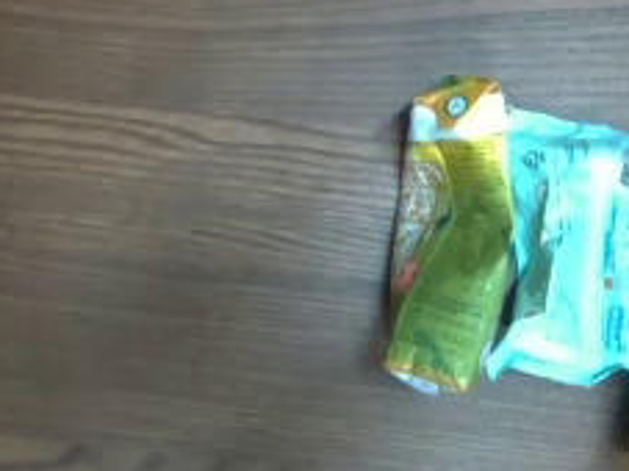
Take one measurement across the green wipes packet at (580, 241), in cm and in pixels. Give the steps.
Actual size ≈ 11.9 cm
Edge pixels: (566, 383), (592, 127)
Size in pixels = √((592 − 566)² + (383 − 127)²) = 257 px
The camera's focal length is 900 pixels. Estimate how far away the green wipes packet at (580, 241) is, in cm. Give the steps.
Distance from the camera = focal length × actual size ÷ size in pixels = 900 × 11.9 ÷ 257 = 41.7 cm
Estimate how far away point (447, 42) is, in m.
0.441
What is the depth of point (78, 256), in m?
0.432
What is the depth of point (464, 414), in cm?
43.4
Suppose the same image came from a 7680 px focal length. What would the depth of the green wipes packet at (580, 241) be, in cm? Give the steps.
Distance from the camera = focal length × actual size ÷ size in pixels = 7680 × 11.9 ÷ 257 = 355.6 cm
